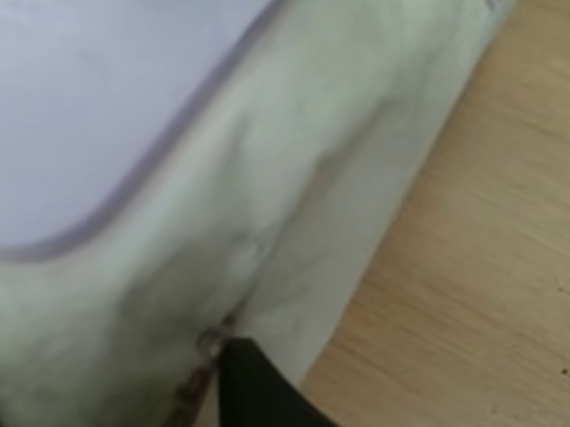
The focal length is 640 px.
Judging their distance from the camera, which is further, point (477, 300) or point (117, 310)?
point (477, 300)

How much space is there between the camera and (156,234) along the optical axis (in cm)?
9.8

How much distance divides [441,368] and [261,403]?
0.082 m

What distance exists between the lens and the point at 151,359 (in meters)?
0.101

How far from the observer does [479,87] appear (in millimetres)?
192

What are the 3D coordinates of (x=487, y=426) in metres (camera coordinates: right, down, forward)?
(0.047, 0.050, 0.154)

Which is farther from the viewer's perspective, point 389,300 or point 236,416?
point 389,300

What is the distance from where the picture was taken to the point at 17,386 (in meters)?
0.093

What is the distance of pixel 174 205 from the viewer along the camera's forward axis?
0.328 ft

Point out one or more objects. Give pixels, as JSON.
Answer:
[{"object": "lid", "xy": [79, 36]}]

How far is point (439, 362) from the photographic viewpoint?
0.160 metres

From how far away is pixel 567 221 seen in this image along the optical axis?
0.175m

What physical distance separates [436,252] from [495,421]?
0.143ft

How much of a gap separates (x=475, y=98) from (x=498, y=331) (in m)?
0.067

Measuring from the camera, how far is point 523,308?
0.166 metres

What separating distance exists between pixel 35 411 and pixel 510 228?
12.9cm

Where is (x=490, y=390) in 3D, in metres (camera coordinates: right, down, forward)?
(0.049, 0.043, 0.158)
